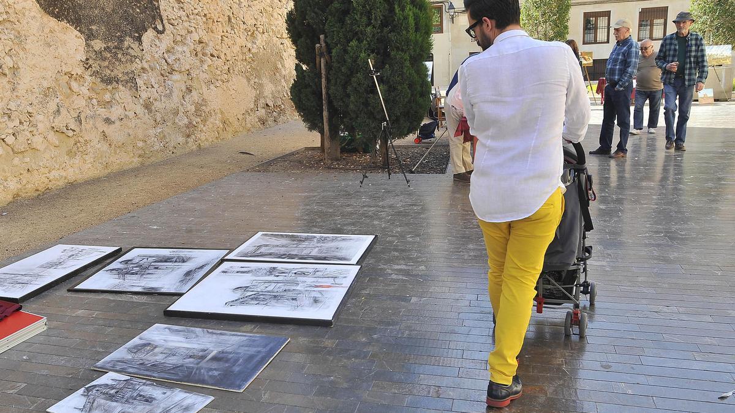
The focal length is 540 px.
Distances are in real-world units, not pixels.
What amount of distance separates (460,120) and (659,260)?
9.38 ft

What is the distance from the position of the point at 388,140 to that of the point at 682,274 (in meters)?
4.67

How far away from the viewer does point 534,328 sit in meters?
3.11

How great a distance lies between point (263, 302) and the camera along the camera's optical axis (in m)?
3.49

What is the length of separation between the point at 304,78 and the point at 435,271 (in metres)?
5.27

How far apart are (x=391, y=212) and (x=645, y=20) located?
27880mm

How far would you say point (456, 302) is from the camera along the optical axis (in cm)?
346

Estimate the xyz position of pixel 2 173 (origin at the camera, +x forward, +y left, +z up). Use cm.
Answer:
(650, 438, 40)

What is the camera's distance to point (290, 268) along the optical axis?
406 centimetres

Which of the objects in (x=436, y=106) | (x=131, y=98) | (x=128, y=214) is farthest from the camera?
(x=436, y=106)

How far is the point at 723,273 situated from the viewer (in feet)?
12.2

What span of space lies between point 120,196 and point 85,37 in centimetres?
252

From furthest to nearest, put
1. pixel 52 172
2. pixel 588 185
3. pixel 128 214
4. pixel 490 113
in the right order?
pixel 52 172 > pixel 128 214 > pixel 588 185 > pixel 490 113

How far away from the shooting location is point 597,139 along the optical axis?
10070 millimetres

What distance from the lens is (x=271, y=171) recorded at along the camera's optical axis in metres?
8.43

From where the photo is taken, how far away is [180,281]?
13.0ft

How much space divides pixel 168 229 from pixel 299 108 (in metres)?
3.78

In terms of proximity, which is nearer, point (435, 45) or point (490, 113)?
point (490, 113)

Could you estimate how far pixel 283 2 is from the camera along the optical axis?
14.6 meters

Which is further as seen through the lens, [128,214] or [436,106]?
[436,106]

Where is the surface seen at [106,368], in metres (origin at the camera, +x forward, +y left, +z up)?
(2.83, 1.36, -0.84)

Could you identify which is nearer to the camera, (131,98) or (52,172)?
(52,172)

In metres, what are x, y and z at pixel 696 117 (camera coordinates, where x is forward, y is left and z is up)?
(12.46, -7.58, 2.04)
